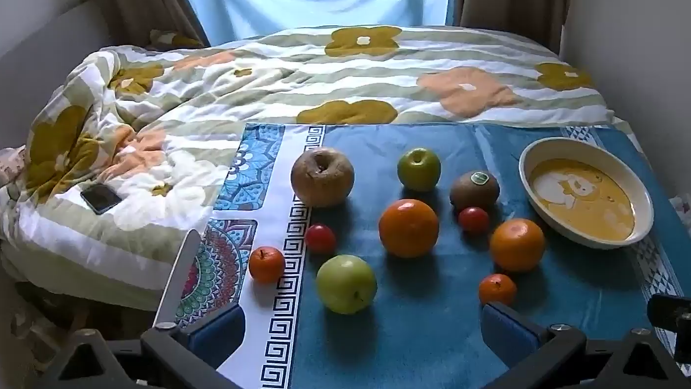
Starting a slow upward pan at the bottom of the picture, which would a viewer see before the other: the green apple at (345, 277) or the kiwi? Format: JSON
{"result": "the green apple"}
Suppose the green apple was accidentally set down in the phone's spot. To return it, should it go right or left in this view? Format: JSON
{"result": "right"}
Someone facing the camera is told to glance toward the phone. With 12 o'clock straight ahead, should they glance nearer 9 o'clock or 3 o'clock? Format: JSON
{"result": "3 o'clock"}
Sweeping sideways from the photo's centre, which direction gets you to the kiwi before you hit the edge, left or right? Format: JSON
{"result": "right"}
Sorting detections by x ascending, would the kiwi come before or after an object sitting exactly at the image centre? Format: JSON
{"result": "after"}
First claim: the kiwi is not nearer the camera than the phone. Second claim: the phone is not nearer the camera than the kiwi. Which is accurate, the first claim or the second claim? Format: JSON
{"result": "the second claim"}
